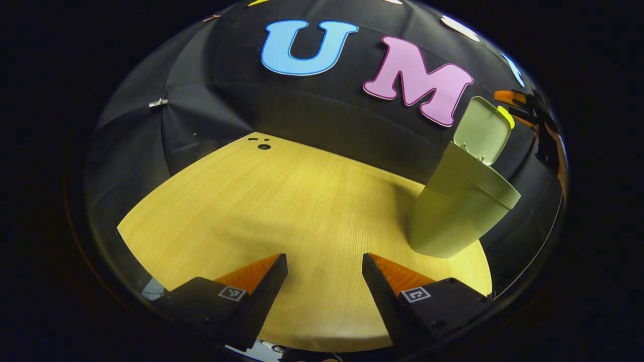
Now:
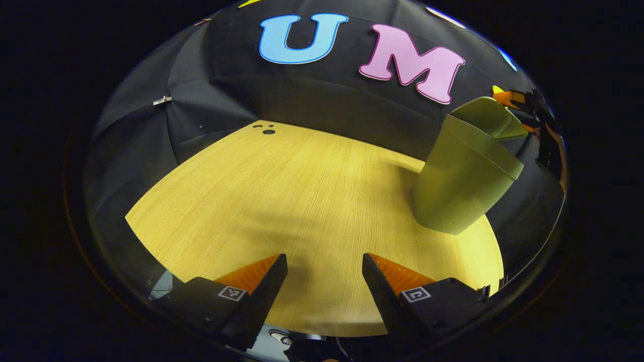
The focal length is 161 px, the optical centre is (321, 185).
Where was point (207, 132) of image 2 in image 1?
[200, 141]
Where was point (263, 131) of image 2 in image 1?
[259, 146]
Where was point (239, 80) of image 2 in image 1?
[238, 88]
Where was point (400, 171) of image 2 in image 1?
[397, 195]
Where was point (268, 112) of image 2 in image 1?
[265, 124]
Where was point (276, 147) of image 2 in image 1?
[272, 163]
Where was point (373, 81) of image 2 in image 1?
[376, 99]
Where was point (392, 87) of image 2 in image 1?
[395, 107]
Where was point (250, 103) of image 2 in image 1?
[247, 114]
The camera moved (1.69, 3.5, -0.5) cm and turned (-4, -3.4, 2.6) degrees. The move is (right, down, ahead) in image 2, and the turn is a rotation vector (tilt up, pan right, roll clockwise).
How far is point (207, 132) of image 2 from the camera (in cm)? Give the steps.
Match in image 1: (200, 141)
Lens distortion: too large to triangulate
Depth by eye ≈ 60.3 cm
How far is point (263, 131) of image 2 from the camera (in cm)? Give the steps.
Match in image 1: (259, 146)
Lens distortion: too large to triangulate
Depth by eye ≈ 61.5 cm
